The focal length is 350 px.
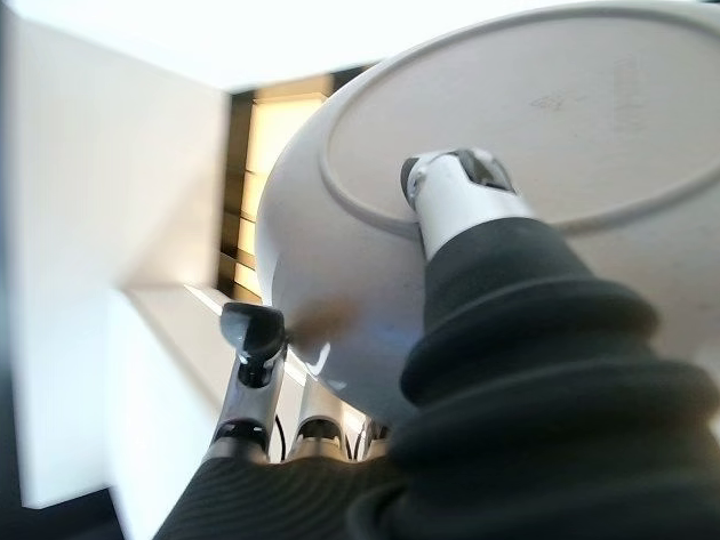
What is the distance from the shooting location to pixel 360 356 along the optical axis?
0.346 feet

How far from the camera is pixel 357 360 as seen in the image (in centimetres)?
10.6

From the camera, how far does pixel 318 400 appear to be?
118 mm

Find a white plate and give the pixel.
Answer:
[530,145]

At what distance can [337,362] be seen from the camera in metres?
0.109

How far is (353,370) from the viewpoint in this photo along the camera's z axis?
107mm
